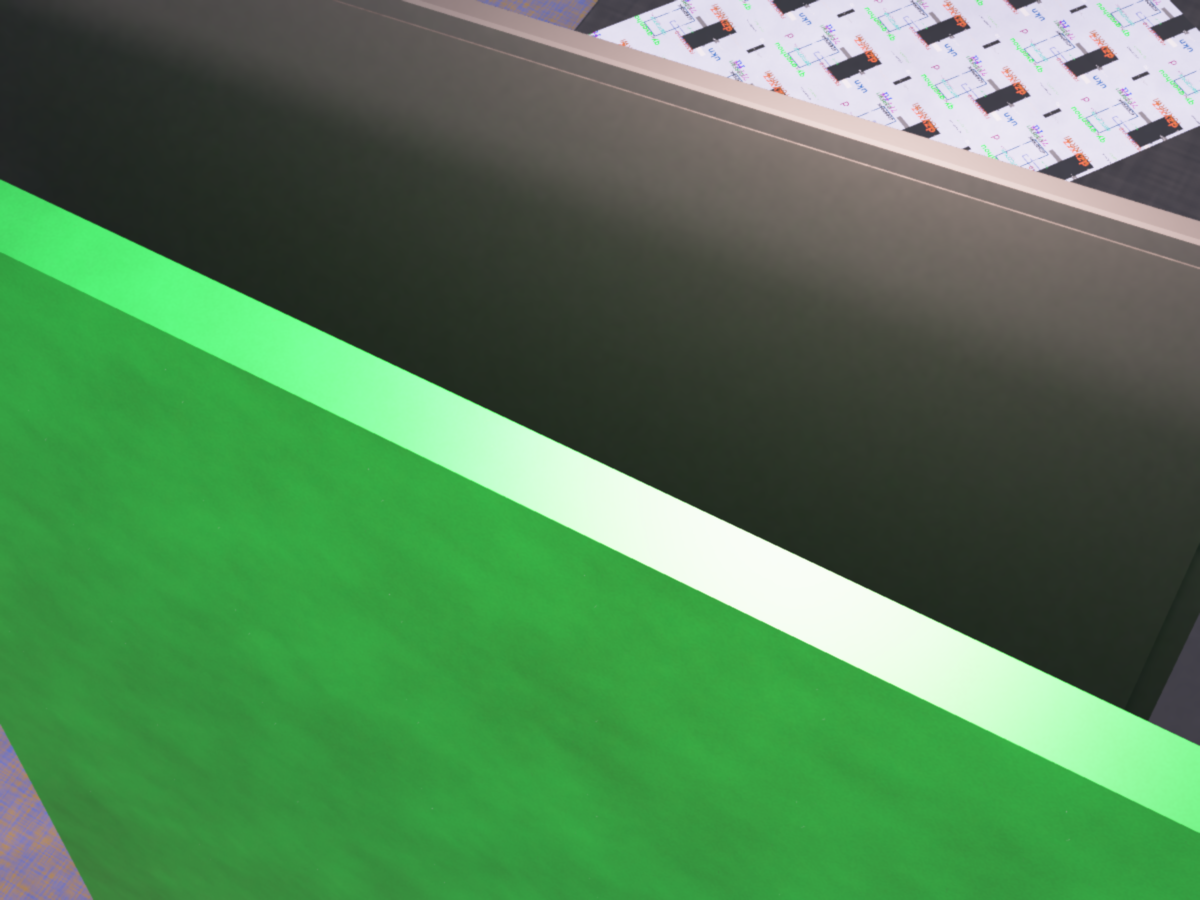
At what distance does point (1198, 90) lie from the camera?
3.655ft

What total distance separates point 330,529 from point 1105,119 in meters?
0.654

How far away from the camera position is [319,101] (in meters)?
0.639

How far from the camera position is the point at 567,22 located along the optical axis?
7.749 feet

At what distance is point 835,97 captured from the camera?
111.2 cm

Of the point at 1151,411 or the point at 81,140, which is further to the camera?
the point at 81,140

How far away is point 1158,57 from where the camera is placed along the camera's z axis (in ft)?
3.700

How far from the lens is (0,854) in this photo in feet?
5.910

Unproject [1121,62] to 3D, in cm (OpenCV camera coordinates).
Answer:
(28.1, -20.8, 112.6)

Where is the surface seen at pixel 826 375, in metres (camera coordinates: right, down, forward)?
(0.070, -0.023, 0.644)

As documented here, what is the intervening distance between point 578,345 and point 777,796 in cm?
18.7

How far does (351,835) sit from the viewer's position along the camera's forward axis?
2.550 feet

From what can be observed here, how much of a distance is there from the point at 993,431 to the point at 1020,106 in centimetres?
51.7

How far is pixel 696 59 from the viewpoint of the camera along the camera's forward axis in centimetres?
112.7

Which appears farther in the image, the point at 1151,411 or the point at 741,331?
the point at 741,331

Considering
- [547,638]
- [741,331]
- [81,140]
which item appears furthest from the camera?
[81,140]

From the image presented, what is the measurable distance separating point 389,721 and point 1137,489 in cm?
24.4

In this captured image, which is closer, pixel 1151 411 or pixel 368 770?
pixel 1151 411

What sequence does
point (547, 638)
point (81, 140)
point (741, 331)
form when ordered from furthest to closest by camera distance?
1. point (81, 140)
2. point (741, 331)
3. point (547, 638)

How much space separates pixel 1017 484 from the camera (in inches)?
25.55

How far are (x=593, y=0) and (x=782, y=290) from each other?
1822mm

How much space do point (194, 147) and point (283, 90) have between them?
2.27 inches

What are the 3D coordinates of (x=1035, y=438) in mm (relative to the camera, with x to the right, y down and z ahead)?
(131, -3, 627)
